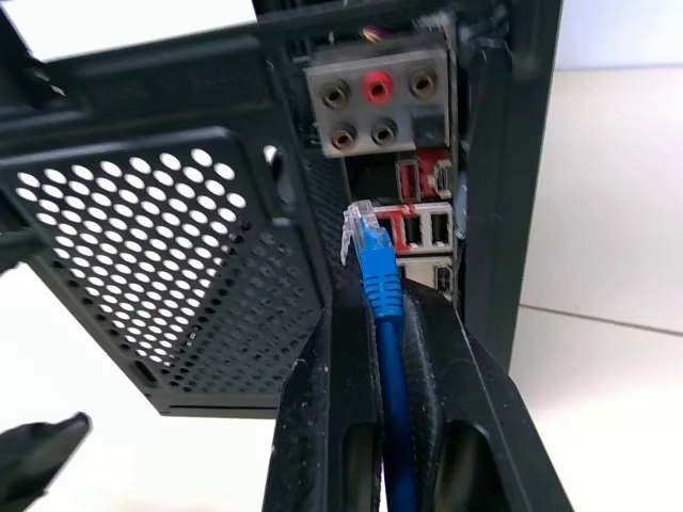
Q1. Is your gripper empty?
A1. No, my gripper is holding a cable.

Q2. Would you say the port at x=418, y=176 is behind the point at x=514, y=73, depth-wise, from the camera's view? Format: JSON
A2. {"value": true}

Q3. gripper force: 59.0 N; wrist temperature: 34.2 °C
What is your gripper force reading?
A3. My gripper force reading is 59.0 N.

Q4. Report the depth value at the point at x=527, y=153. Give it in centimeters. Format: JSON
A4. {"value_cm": 11.6}

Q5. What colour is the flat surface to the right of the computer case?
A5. White

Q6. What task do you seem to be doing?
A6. Plugging a network cable into a computer

